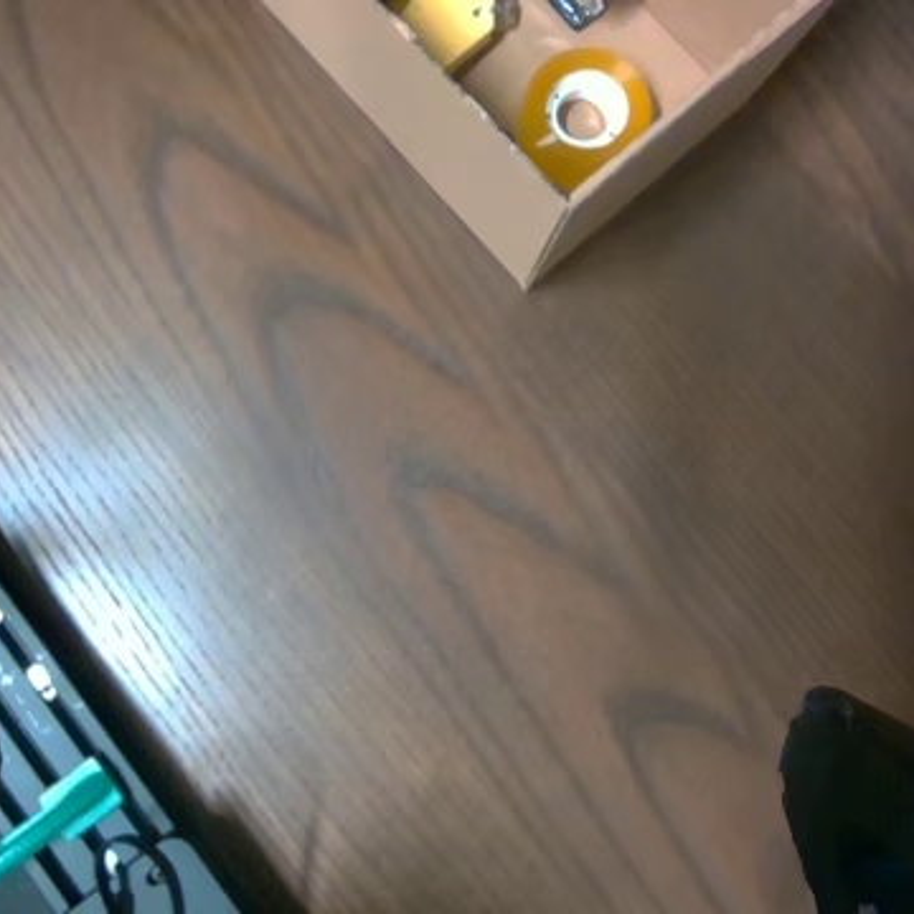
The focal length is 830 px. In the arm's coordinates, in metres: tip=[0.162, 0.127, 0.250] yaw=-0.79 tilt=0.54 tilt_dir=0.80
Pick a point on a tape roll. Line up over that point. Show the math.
Tape roll: at (592, 110)
Spot straight below the gripper: (387, 600)
Offset right in the image ≈ 0.089 m
Offset up in the image ≈ 0.213 m
Image right, in the arm's axes = (cos(yaw), sin(yaw)) = (cos(-0.79), sin(-0.79)) = (0.704, -0.710)
Image up, in the arm's axes = (-sin(yaw), cos(yaw)) = (0.710, 0.704)
Move = offset right × image right + offset up × image up = 0.089 × (0.704, -0.710) + 0.213 × (0.710, 0.704) = (0.214, 0.087) m
New position = tip + move = (0.162, 0.127) + (0.214, 0.087) = (0.376, 0.214) m
Distance to move = √(0.214² + 0.087²) = 0.231 m
Lined up already (within 0.02 m)? 0.231 ≥ 0.02, so no
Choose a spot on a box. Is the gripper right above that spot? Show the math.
Box: at (519, 211)
Spot straight below the gripper: (387, 600)
Offset right in the image ≈ 0.047 m
Offset up in the image ≈ 0.144 m
Image right, in the arm's axes = (cos(yaw), sin(yaw)) = (cos(-0.79), sin(-0.79)) = (0.704, -0.710)
Image up, in the arm's axes = (-sin(yaw), cos(yaw)) = (0.710, 0.704)
Move = offset right × image right + offset up × image up = 0.047 × (0.704, -0.710) + 0.144 × (0.710, 0.704) = (0.135, 0.068) m
New position = tip + move = (0.162, 0.127) + (0.135, 0.068) = (0.297, 0.195) m
Distance to move = √(0.135² + 0.068²) = 0.151 m
Lined up (within 0.02 m)? 0.151 ≥ 0.02, so no
